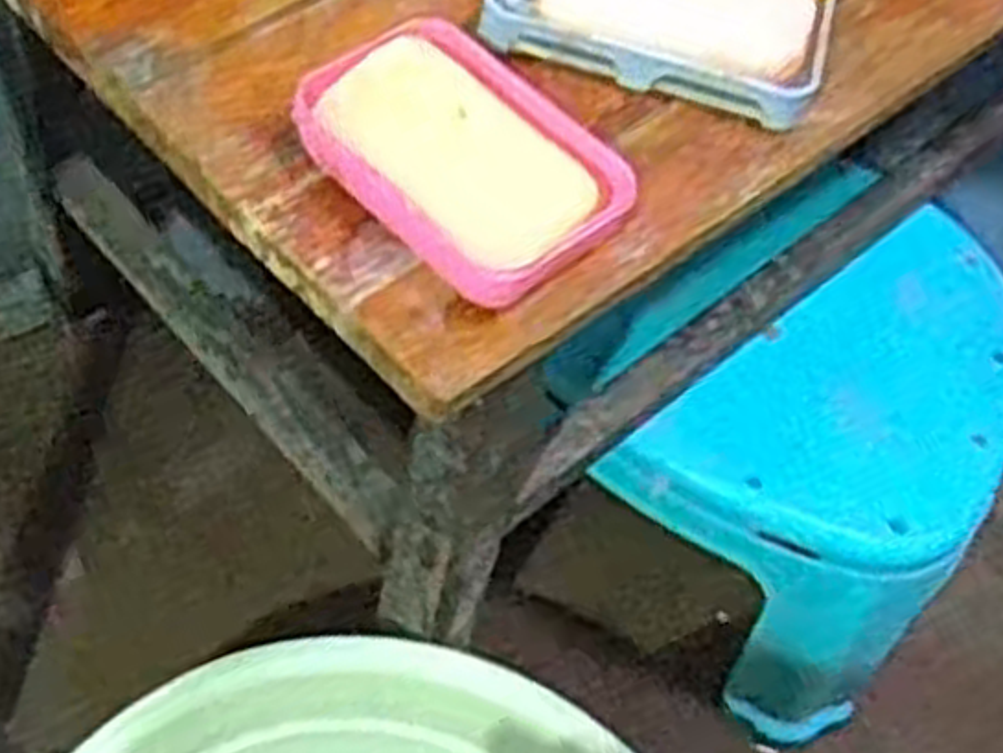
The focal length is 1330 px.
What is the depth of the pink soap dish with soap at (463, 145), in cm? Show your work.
Endpoints: (346, 52), (576, 259)
Actual span: about 10.6 cm
Span in the image = sqrt((576 - 346)^2 + (259 - 52)^2) = 309 px
Depth = focal length * actual span / span in the image = 1330 * 10.6 / 309 = 45.6 cm
